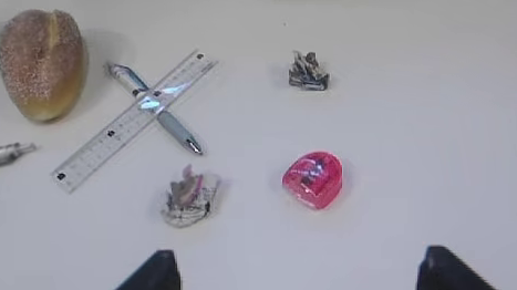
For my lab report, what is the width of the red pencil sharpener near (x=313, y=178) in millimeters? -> About 37 mm.
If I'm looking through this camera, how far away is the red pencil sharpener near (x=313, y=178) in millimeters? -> 380 mm, roughly.
